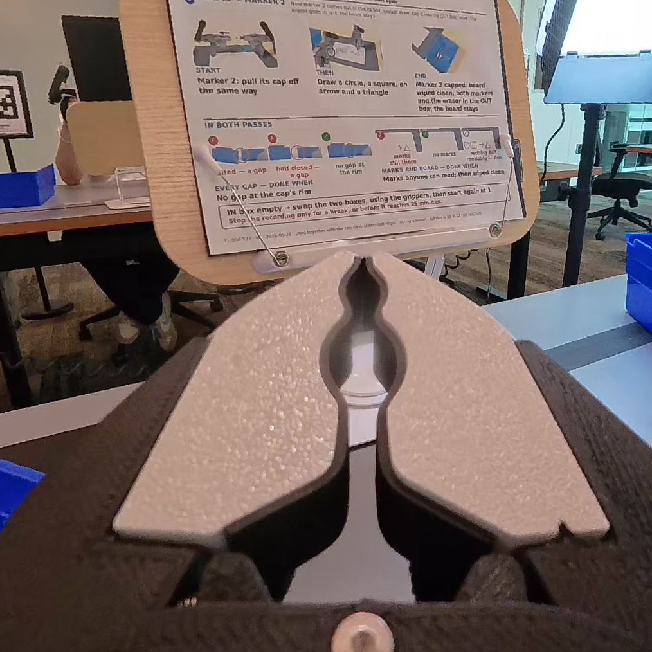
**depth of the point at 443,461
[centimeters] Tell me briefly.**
From the lens, the point at 443,461 is about 7.3 cm away.

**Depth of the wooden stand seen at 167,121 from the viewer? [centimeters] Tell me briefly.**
Measured from the camera, the wooden stand seen at 167,121 is 35.2 cm away.

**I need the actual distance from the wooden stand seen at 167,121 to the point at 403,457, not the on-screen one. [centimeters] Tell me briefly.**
Between the wooden stand seen at 167,121 and the point at 403,457, the distance is 34.1 cm.

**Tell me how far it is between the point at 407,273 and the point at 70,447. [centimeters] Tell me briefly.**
The distance of the point at 407,273 from the point at 70,447 is about 42.1 cm.

